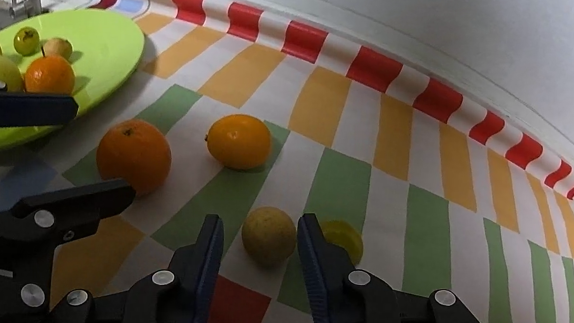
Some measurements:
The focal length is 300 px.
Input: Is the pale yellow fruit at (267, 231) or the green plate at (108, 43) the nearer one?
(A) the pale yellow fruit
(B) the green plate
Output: A
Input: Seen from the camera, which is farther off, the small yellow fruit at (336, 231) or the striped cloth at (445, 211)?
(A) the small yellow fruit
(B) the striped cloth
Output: B
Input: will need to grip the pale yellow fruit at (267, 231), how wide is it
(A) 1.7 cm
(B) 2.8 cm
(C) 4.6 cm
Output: B
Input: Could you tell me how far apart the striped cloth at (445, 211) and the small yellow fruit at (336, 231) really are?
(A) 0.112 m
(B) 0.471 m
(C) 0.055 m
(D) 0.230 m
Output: A
